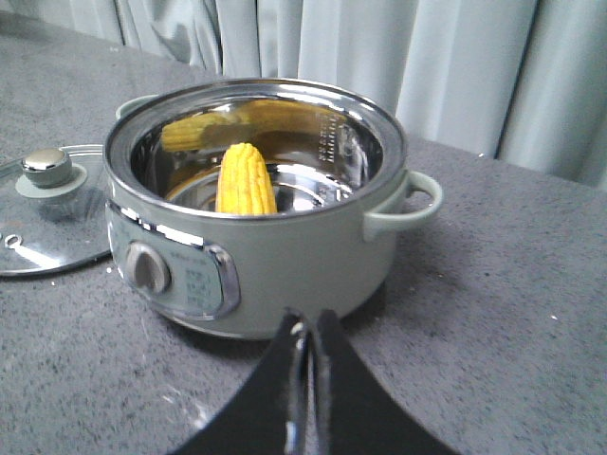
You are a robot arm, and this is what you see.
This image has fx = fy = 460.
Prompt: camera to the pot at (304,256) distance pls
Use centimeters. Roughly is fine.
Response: 30 centimeters

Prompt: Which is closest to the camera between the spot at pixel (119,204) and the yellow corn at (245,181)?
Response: the spot at pixel (119,204)

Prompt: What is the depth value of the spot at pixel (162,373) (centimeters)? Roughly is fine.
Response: 35 centimeters

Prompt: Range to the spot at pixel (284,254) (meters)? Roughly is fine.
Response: 0.30 meters

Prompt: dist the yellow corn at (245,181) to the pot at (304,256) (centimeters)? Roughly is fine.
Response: 12 centimeters

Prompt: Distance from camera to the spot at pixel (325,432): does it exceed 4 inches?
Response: no

